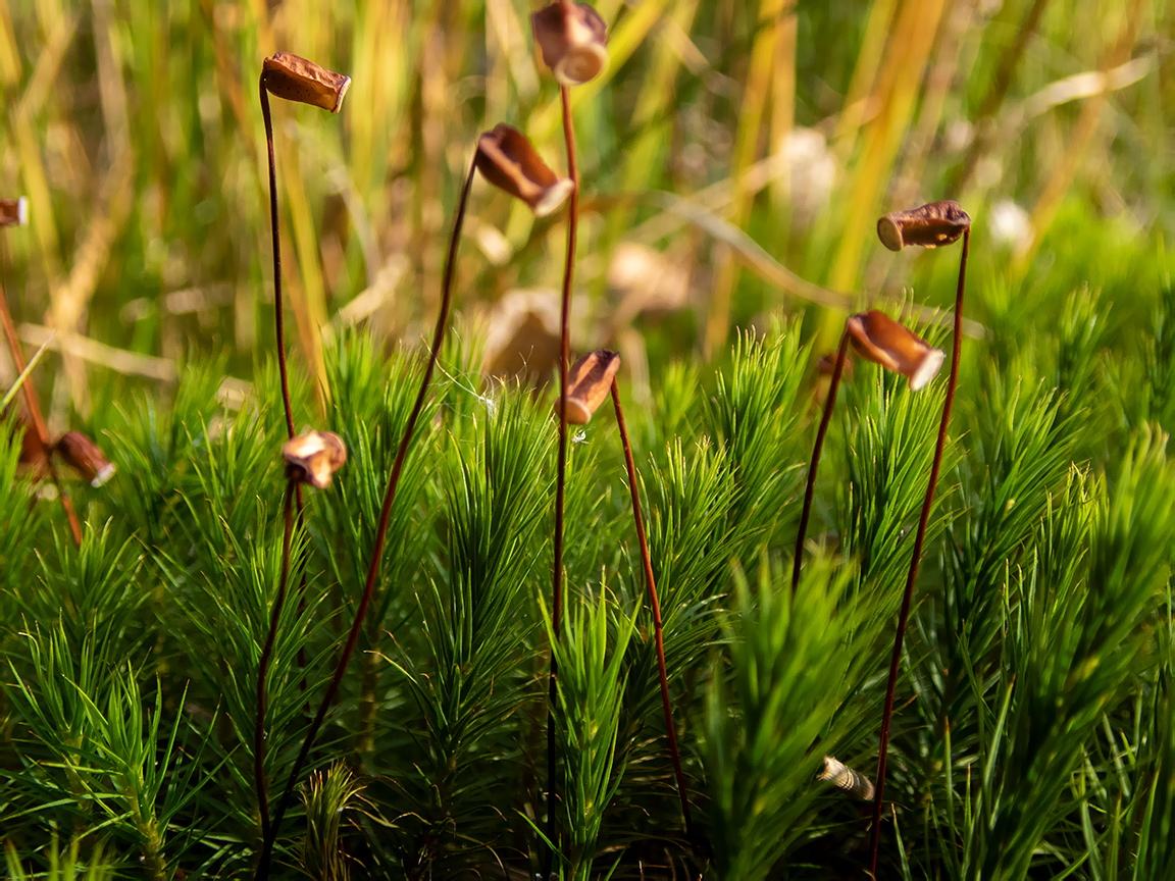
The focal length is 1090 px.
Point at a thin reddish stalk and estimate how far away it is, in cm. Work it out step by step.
Position in the image: (277, 296)
Edge pixels: (263, 70), (301, 663)
Size in pixels = sqrt((301 - 263)^2 + (663 - 70)^2) = 594 px
Actual size ≈ 3.1 cm
Distance = focal length * actual size / size in pixels = 1090 * 3.1 / 594 = 5.7 cm
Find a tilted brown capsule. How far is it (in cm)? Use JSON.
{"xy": [519, 169], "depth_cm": 4.7}
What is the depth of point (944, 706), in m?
0.061
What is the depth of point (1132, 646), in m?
0.047
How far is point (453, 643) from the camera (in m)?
0.057
